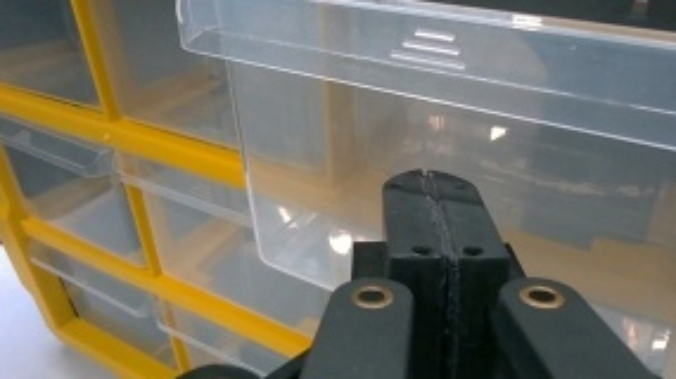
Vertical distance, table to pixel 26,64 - 234 millimeters
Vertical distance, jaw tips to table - 256 millimeters
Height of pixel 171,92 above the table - 239 millimeters
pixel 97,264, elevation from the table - 117 millimeters
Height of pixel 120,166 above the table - 199 millimeters
